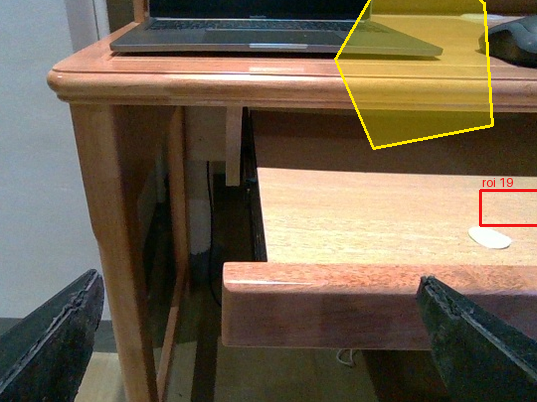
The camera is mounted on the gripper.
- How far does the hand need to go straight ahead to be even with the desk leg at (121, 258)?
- 0.251 meters
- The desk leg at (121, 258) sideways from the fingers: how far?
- left: 0.115 meters
